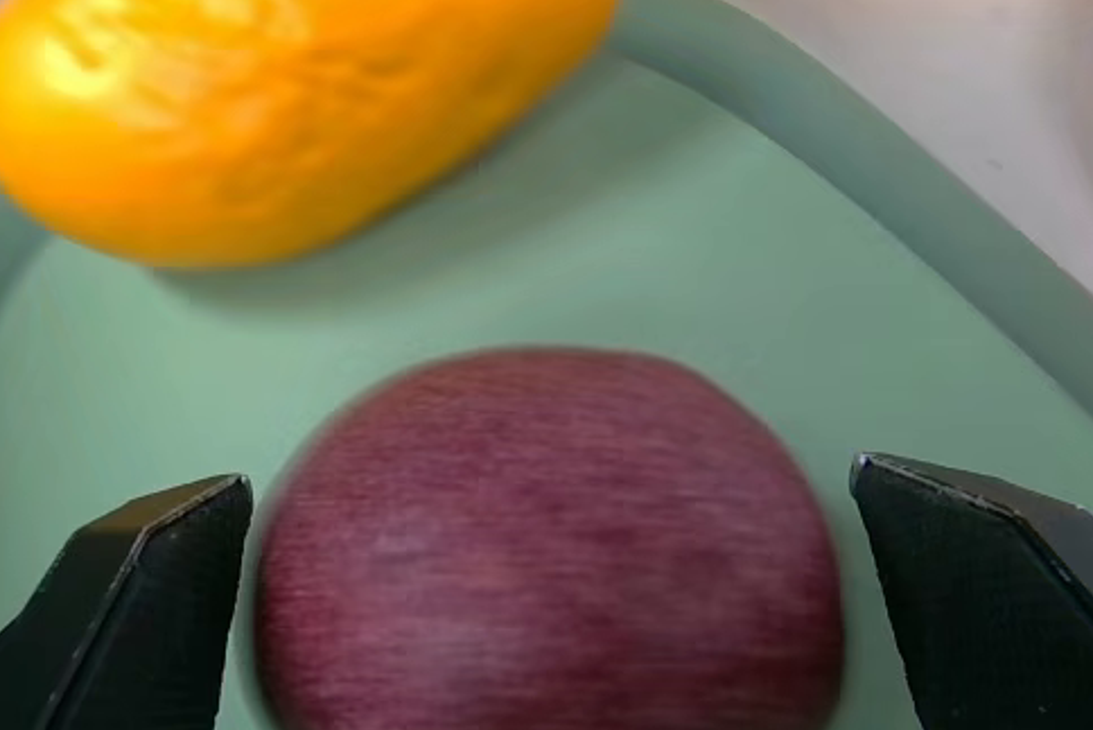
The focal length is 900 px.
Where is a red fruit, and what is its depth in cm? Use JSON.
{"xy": [552, 640], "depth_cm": 7.6}
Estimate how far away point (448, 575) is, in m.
0.079
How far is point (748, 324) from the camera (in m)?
0.139
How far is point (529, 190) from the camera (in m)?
0.157
